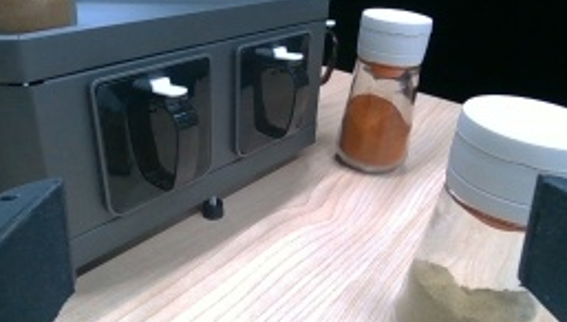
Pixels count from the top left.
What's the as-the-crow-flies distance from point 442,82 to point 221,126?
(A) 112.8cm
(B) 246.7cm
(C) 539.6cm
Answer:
A
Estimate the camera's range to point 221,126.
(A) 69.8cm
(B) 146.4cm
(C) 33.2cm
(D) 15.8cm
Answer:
C
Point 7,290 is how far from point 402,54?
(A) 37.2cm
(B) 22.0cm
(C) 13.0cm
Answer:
A
